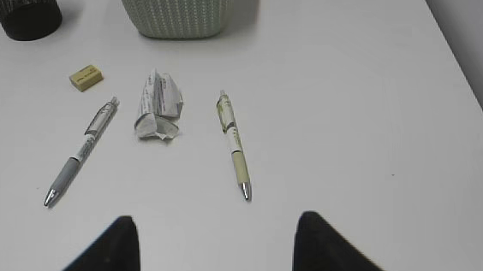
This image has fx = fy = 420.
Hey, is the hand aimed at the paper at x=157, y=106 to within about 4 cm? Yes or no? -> No
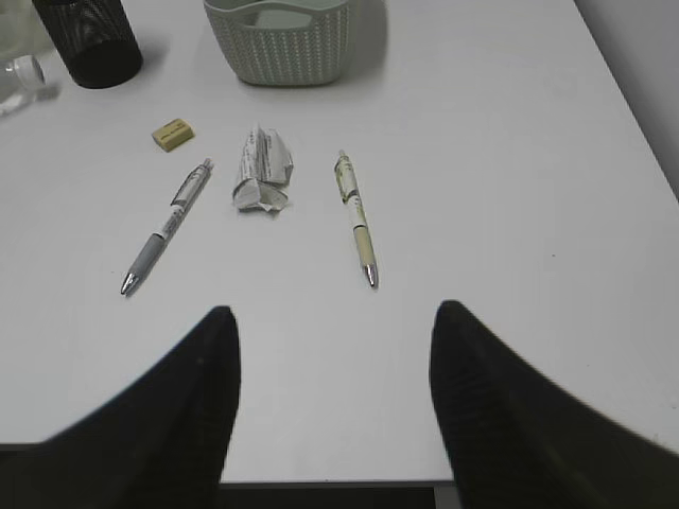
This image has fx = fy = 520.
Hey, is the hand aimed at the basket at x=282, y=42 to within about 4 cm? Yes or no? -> No
